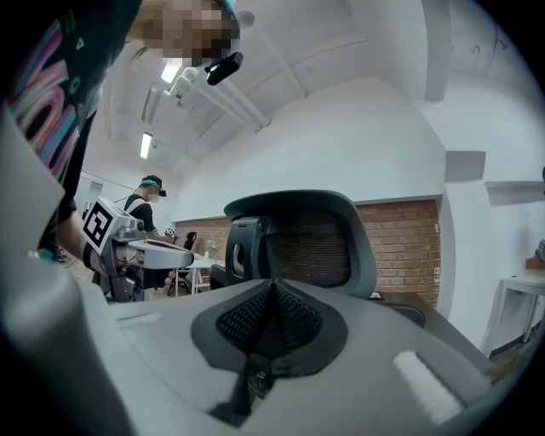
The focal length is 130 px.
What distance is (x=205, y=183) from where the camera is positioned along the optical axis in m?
2.37

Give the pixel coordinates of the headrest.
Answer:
[315,247]

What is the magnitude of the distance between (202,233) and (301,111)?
2520 millimetres

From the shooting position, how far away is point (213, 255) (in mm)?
1872

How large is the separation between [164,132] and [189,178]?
134.8 cm

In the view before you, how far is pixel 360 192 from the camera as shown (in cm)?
88.0

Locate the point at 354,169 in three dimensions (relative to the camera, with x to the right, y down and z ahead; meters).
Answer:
(0.674, -0.394, 0.931)

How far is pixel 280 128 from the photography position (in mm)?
1516

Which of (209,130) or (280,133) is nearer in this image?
(280,133)

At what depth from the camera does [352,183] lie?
924 millimetres

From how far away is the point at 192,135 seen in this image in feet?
7.12

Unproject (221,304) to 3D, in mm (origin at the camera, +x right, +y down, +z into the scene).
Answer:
(-32, 54, 67)

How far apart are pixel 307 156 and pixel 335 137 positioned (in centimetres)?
33.2

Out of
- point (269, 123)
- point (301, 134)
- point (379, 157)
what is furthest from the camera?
point (269, 123)

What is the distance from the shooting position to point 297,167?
4.106 ft

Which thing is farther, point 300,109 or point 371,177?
point 300,109

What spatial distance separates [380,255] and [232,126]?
272.4 centimetres

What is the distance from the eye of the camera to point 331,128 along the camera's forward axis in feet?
3.64
